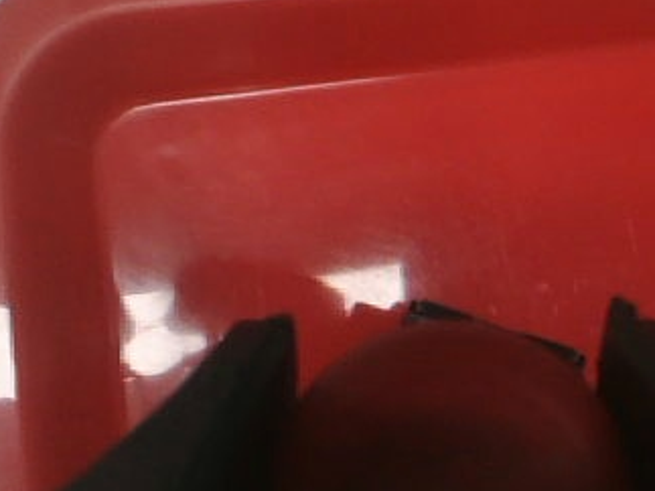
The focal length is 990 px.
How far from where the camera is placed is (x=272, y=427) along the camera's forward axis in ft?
0.369

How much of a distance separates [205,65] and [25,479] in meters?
0.085

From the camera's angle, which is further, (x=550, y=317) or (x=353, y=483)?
(x=550, y=317)

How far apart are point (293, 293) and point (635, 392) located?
0.401 ft

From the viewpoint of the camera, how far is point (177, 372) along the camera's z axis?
0.214 metres

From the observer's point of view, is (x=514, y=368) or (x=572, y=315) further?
(x=572, y=315)

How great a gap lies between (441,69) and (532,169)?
0.031 meters

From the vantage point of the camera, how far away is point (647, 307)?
8.80 inches

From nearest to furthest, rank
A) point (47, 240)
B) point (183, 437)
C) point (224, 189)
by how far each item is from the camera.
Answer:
point (183, 437) → point (47, 240) → point (224, 189)

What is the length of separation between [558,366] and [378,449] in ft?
0.071

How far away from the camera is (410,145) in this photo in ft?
0.729

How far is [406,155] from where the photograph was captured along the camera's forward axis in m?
0.222

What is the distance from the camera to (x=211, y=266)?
21.7 cm

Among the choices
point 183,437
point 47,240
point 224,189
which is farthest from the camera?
point 224,189

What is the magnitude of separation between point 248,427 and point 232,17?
11.2 centimetres

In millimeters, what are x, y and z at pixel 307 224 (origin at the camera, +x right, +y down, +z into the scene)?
(-4, -5, 219)

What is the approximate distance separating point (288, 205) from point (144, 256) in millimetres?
32

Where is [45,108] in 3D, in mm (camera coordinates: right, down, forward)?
(-53, -26, 195)

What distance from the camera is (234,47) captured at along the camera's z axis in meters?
0.205

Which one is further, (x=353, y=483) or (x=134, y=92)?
(x=134, y=92)

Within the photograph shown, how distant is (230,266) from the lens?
0.218 m

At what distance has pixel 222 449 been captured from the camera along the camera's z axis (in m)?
0.094

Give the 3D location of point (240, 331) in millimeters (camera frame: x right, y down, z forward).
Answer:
(-10, 10, 118)
